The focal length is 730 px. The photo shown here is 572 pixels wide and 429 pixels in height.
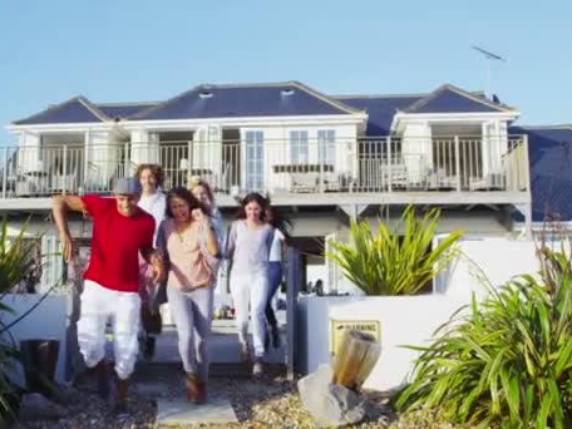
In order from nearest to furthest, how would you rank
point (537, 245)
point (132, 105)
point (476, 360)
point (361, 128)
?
point (476, 360), point (537, 245), point (361, 128), point (132, 105)

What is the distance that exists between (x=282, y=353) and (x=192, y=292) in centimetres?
200

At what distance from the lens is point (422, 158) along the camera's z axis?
1635cm

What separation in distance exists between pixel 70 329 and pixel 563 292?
12.0 feet

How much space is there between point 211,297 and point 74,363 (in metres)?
1.47

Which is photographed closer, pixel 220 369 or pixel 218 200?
pixel 220 369

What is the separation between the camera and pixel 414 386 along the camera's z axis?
4682 millimetres

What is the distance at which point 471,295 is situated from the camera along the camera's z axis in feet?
18.3

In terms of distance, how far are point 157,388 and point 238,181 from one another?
482 inches

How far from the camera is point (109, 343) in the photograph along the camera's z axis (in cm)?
521

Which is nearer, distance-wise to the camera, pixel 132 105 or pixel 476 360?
pixel 476 360

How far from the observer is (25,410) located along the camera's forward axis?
443 cm

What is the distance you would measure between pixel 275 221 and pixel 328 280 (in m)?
10.3

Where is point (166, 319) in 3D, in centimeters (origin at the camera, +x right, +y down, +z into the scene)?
(-220, 192, 1321)

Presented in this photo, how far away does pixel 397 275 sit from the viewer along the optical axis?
18.7 feet

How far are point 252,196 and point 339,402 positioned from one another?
2.23m

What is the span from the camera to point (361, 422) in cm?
445

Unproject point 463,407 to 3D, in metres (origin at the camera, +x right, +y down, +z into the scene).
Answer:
(1.03, 1.12, 4.27)

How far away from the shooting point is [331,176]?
16.2 metres

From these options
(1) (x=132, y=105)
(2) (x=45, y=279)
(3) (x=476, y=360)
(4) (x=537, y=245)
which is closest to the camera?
(3) (x=476, y=360)

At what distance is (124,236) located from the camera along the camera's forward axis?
4.79 meters

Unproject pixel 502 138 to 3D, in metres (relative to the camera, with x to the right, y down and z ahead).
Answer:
(4.98, -1.75, 17.02)

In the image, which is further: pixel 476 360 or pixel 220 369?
pixel 220 369
